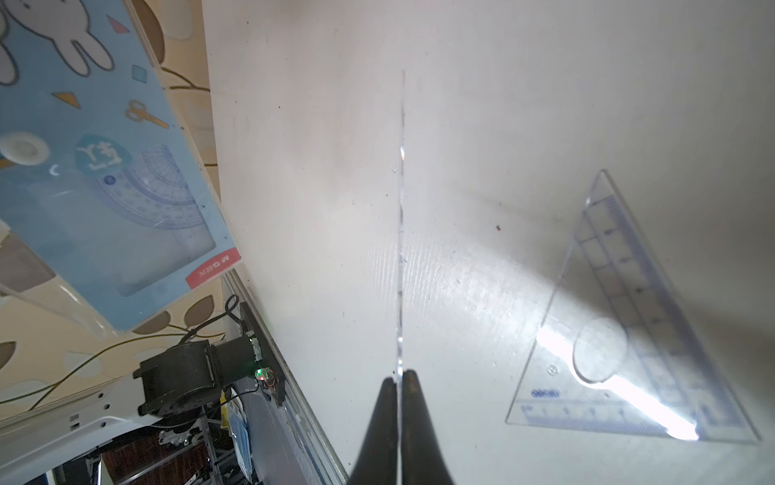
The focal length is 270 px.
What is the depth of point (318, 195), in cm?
23.7
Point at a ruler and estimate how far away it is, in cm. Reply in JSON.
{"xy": [620, 372], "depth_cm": 9.9}
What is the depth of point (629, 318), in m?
0.10
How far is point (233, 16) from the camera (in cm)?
31.7
